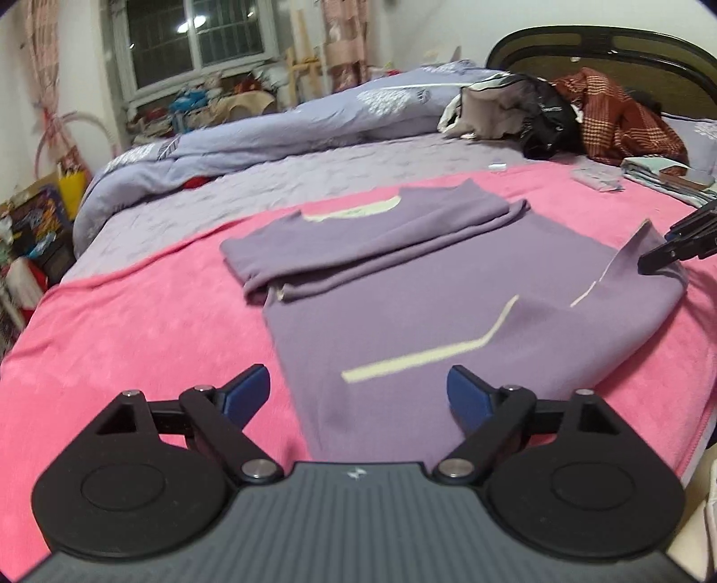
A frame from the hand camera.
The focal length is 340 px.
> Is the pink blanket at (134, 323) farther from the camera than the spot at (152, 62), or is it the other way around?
the spot at (152, 62)
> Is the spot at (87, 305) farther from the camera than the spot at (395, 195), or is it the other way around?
the spot at (395, 195)
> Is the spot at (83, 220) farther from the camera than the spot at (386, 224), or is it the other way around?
the spot at (83, 220)
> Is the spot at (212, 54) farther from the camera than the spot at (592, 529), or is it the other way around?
the spot at (212, 54)
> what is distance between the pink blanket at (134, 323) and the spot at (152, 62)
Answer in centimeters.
320.0 centimetres
